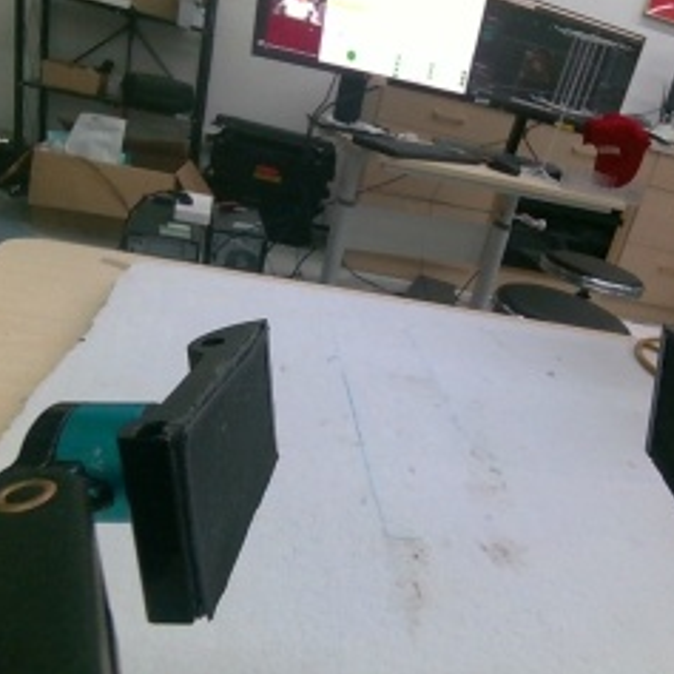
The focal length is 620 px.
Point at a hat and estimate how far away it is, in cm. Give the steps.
Position in the image: (615, 132)
Edges: (607, 116), (631, 177)
Span in pixels = sqrt((631 - 607)^2 + (177 - 116)^2) = 66 px
Actual span ≈ 18.5 cm
Depth = focal length * actual span / span in pixels = 620 * 18.5 / 66 = 173.8 cm
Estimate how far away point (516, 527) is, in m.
0.250
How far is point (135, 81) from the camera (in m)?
2.667
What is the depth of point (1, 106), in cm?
266.7
